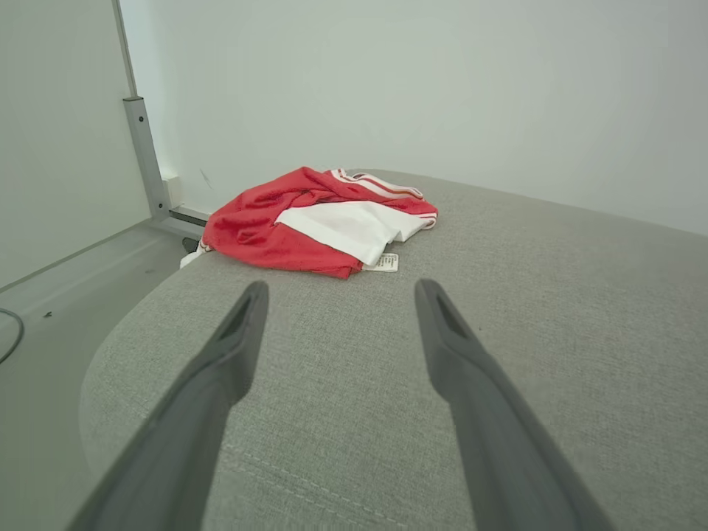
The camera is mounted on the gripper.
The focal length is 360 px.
Prompt: What is the true 3D distance from the surface at column 500, row 143 to the surface at column 673, row 497?
Response: 60.3 cm

Prompt: Tell me whether the surface at column 500, row 143 is closer to the camera than the surface at column 673, row 497. Write 1 for yes and 0 for no.
Response: 0

Prompt: Need the farther of the surface at column 191, row 314 and the surface at column 121, row 432 from the camera.
Response: the surface at column 191, row 314

